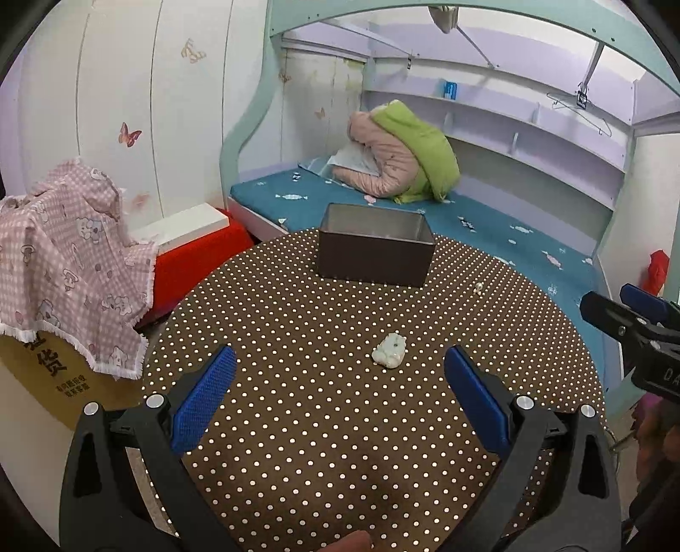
* **the red box at 200,254 to the dark grey open box at 375,250 depth separation:** 30.1 in
* **the small pale trinket at 479,288 depth (from camera):** 13.3 in
* **camera-to-spot at 407,398 distance:** 8.3 in
* **the pale green-white pendant at 389,350 depth:** 9.6 in
* **depth of the round brown polka-dot table at 298,424:** 7.3 in
* **the round brown polka-dot table at 298,424 to the red box at 200,254 dist:** 43.2 in
